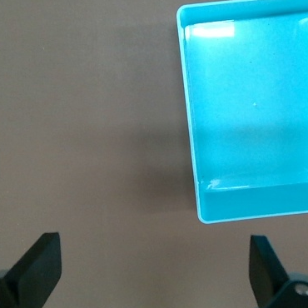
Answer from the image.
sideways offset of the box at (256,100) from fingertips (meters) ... right 0.148
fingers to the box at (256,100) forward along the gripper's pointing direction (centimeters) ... 40.0
